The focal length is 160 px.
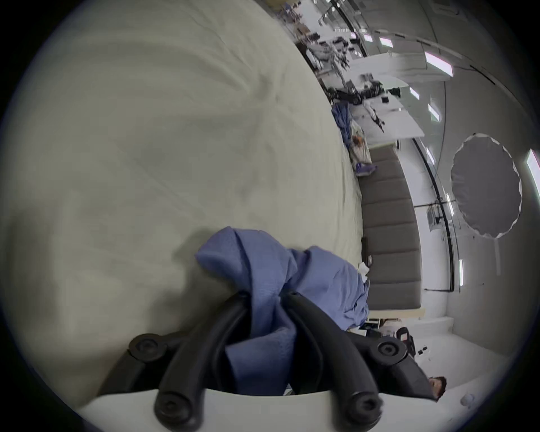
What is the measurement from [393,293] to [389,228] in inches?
14.28

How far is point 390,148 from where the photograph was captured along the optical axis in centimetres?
88.0

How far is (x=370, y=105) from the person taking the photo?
66.04 inches

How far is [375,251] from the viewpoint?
74.7 centimetres

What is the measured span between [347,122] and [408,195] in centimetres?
57.1

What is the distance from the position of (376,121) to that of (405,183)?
1866 millimetres

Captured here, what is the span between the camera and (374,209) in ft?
2.73

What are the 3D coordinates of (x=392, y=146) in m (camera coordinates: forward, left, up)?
(0.875, -0.903, 0.520)

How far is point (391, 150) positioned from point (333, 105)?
535mm

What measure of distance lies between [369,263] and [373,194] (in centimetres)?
43.0

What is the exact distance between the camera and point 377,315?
0.61 m

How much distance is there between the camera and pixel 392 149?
0.87 metres

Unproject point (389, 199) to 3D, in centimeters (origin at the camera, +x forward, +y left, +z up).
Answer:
(78.8, -72.1, 10.5)

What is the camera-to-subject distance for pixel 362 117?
2.57 meters

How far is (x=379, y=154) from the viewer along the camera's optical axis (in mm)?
921

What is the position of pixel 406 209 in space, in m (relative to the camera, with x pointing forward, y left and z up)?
(0.699, -0.780, 0.040)

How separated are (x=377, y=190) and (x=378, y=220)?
0.21 metres

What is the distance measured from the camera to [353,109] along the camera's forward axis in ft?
9.27
